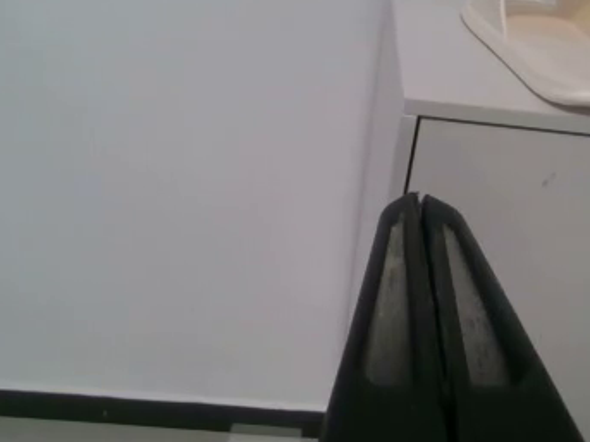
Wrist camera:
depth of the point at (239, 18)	0.624 m
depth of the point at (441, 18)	0.457 m
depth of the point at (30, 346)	0.943 m
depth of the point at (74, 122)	0.711 m
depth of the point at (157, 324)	0.890 m
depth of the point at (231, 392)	0.973 m
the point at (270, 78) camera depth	0.653 m
